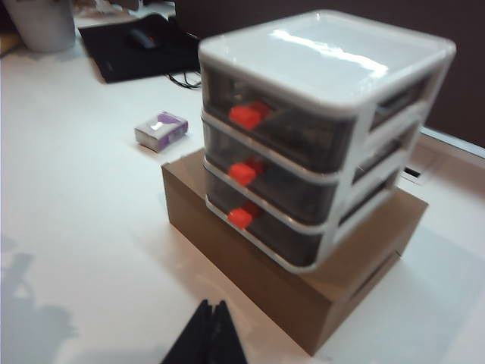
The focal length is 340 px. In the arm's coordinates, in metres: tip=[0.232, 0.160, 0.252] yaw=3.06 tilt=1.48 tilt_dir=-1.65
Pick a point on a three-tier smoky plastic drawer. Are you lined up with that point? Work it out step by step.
Three-tier smoky plastic drawer: pixel (319, 98)
Going straight down, the gripper lands: below the image
Error right in the image ≈ 0.044 m
Error up in the image ≈ 0.122 m
Image right, in the arm's axes = (cos(yaw), sin(yaw)) = (cos(3.06), sin(3.06)) = (-0.997, 0.082)
Image up, in the arm's axes = (-sin(yaw), cos(yaw)) = (-0.082, -0.997)
Move = error right · image right + error up · image up = 0.044 · (-0.997, 0.082) + 0.122 · (-0.082, -0.997) = (-0.054, -0.118) m
Target = tip + move = (0.232, 0.160) + (-0.054, -0.118) = (0.178, 0.042) m
Length of the move = √((-0.054)² + (-0.118)²) = 0.130 m
Lined up (within 0.02 m)? 0.130 ≥ 0.02, so no
